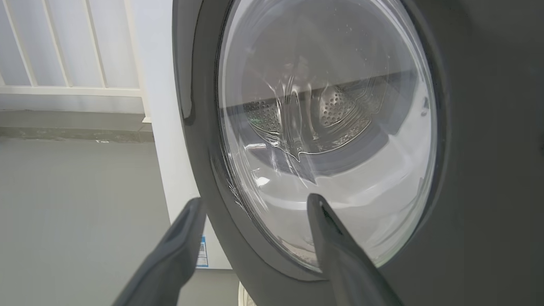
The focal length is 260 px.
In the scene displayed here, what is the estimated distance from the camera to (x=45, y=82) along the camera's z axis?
3.813ft

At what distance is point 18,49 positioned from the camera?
107.8cm

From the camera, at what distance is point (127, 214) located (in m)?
0.776

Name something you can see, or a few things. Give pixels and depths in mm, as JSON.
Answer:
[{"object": "white railing", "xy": [36, 88], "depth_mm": 1160}]

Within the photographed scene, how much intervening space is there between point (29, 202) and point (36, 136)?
571 millimetres

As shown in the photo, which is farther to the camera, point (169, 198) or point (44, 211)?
point (44, 211)

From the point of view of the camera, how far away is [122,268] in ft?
1.985

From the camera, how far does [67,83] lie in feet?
3.836

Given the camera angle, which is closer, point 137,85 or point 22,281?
point 22,281

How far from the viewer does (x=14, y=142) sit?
114.2cm

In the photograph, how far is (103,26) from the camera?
106.9 cm

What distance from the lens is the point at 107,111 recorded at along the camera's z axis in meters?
1.329

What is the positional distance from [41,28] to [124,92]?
41.8 cm

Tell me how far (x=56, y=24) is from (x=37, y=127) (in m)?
0.486

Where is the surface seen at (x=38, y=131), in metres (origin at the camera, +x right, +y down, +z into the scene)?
(-1.118, -0.105, 1.164)

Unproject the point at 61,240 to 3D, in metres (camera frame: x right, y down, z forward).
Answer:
(-0.581, 0.243, 0.667)

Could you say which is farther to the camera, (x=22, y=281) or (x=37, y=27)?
(x=37, y=27)

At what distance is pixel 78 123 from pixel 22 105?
409 mm
